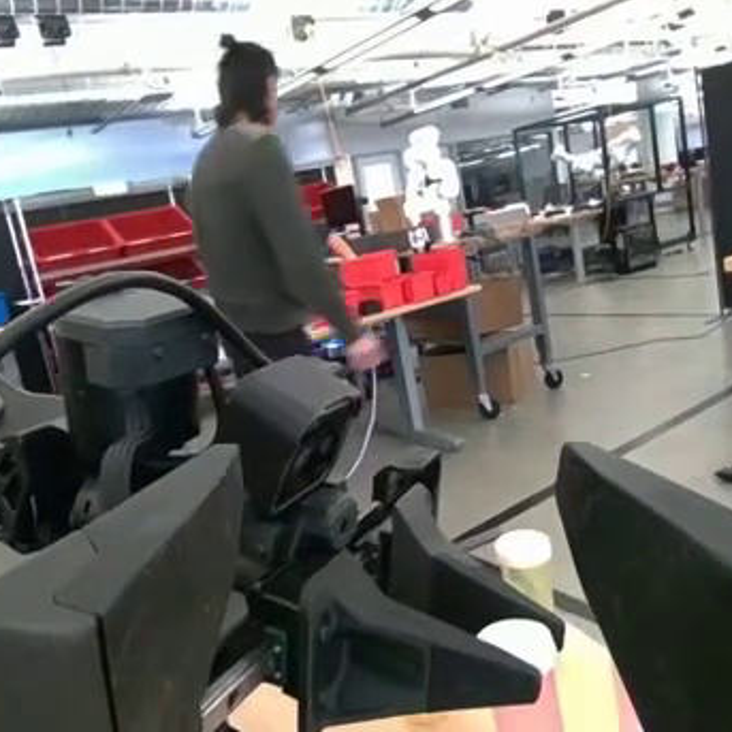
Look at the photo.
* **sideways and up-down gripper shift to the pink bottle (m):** right 0.055; down 0.121
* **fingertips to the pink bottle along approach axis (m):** 0.093
